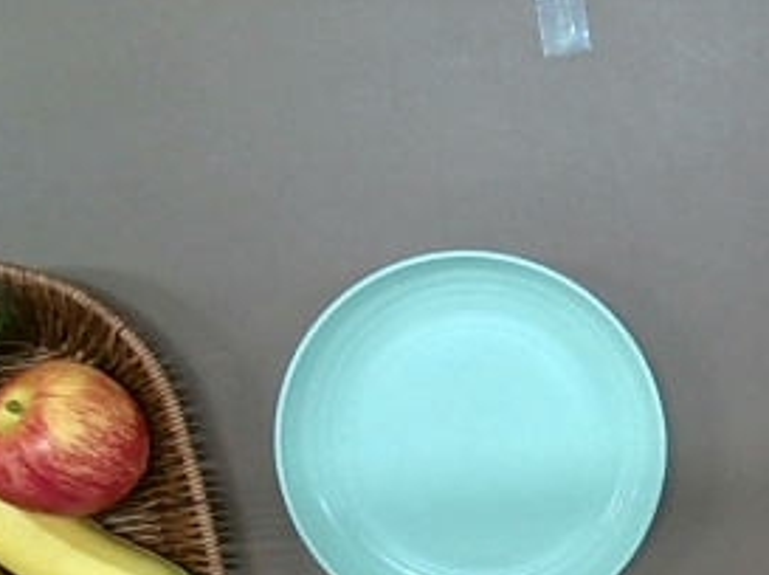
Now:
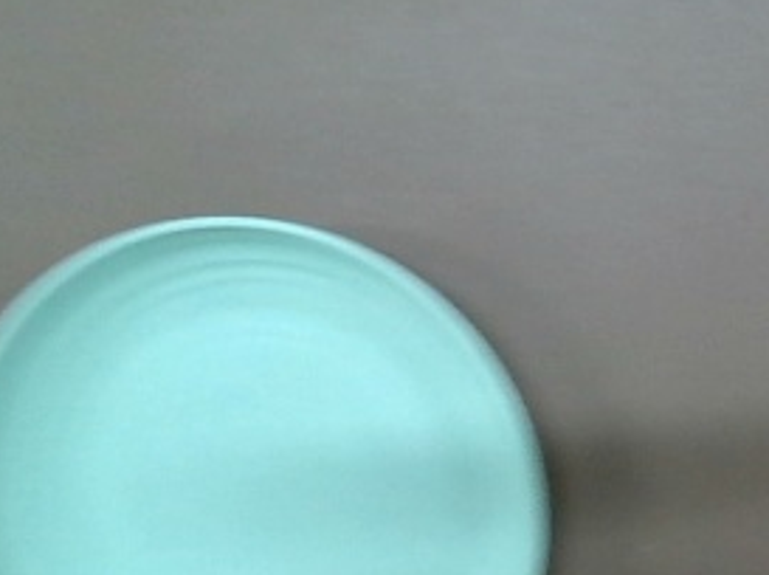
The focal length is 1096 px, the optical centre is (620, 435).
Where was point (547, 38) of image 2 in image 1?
[676, 138]
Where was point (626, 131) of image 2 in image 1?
[725, 200]
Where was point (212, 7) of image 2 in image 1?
[458, 113]
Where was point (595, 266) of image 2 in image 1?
[702, 287]
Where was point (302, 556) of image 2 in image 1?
[499, 476]
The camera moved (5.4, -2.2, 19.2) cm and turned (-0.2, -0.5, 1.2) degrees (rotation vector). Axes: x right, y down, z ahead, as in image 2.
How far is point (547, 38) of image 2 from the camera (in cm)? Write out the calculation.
Match in image 1: (676, 138)
Lens distortion: small
Corrected for the turn = (676, 138) rotated by (0.2, 0.5, -1.2) degrees = (679, 133)
Parallax in x = 679 - 547 = 132 px
Pixels from centre = 679 - 620 = 59 px
Depth = (focal length * move right - pixels from centre * move ahead) / parallax = (1096 * 5.4 - 59 * 19.2) / 132 = (5918.4 - 1132.8) / 132 = 4785.6 / 132 = 36.3 cm
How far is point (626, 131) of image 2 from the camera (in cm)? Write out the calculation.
Match in image 1: (725, 200)
Lens distortion: small
Corrected for the turn = (725, 200) rotated by (0.2, 0.5, -1.2) degrees = (730, 194)
Parallax in x = 730 - 626 = 104 px
Pixels from centre = 730 - 620 = 110 px
Depth = (focal length * move right - pixels from centre * move ahead) / parallax = (1096 * 5.4 - 110 * 19.2) / 104 = (5918.4 - 2112) / 104 = 3806.4 / 104 = 36.6 cm
